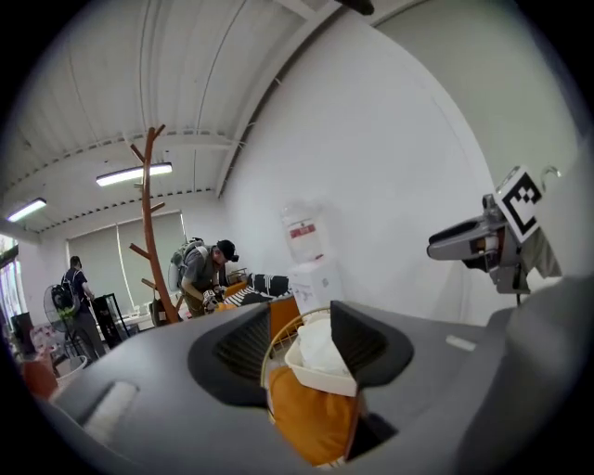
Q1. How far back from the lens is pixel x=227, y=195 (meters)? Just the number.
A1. 2.97

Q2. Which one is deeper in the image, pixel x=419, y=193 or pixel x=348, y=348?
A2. pixel x=419, y=193

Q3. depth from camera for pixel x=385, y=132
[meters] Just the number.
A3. 0.60

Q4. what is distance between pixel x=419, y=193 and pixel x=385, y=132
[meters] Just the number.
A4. 0.39

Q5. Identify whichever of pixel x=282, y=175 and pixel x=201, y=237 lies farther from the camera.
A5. pixel x=201, y=237

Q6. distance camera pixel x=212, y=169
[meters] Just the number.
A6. 2.43

